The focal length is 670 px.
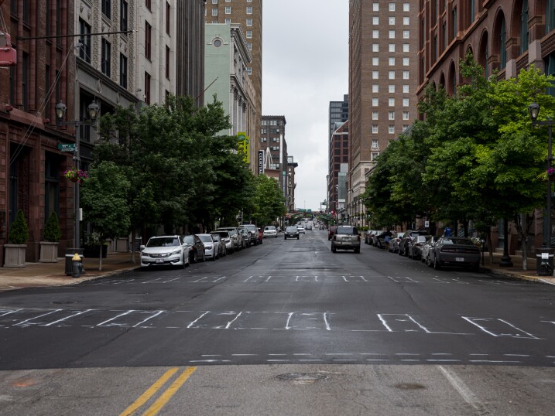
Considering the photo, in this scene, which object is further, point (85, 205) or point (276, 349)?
point (85, 205)

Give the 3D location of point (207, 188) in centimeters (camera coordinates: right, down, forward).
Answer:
(-400, -112, 3807)

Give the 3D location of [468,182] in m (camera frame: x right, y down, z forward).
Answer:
(7.93, -1.04, 27.46)

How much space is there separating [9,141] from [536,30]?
27.7 meters

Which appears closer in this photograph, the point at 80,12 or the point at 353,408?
the point at 353,408

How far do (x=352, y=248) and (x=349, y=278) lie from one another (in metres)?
23.0

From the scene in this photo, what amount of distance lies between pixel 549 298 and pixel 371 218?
5200 cm

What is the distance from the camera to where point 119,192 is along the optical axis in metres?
27.9

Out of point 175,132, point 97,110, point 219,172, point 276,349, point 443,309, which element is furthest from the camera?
point 219,172

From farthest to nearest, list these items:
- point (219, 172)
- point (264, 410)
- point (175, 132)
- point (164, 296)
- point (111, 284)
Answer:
1. point (219, 172)
2. point (175, 132)
3. point (111, 284)
4. point (164, 296)
5. point (264, 410)

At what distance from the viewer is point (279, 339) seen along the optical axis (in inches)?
415

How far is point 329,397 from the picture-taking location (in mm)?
6858

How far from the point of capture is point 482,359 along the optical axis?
29.1 ft

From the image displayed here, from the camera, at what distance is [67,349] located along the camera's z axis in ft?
32.1

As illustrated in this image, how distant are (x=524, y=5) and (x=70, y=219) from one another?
29.3m

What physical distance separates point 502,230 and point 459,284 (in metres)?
24.9

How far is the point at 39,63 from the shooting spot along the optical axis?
103 feet

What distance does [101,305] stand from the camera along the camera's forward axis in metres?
15.4

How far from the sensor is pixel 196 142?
35.1m

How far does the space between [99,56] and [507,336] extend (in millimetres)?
34092

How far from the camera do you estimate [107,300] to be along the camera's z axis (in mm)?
16491

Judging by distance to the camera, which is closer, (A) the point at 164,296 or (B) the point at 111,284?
(A) the point at 164,296

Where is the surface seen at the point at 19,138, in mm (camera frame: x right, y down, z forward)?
(-11207, -3046, 29360)
